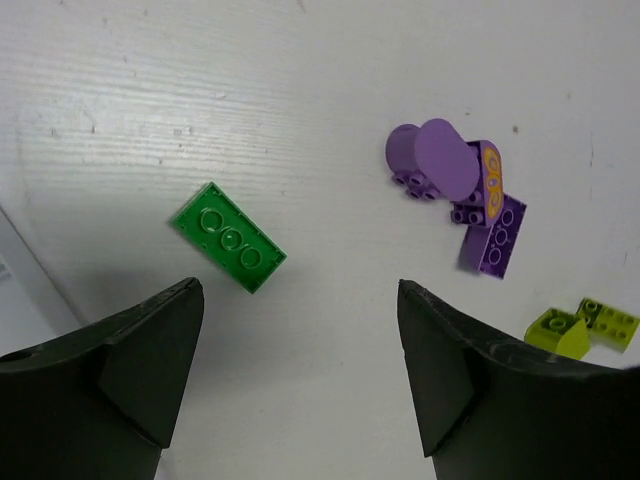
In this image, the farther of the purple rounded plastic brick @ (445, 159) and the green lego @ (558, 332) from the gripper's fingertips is the green lego.
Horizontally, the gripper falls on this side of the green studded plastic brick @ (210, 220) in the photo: right
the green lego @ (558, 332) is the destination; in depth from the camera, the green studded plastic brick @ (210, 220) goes farther
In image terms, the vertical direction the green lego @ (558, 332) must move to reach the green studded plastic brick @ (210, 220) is up.
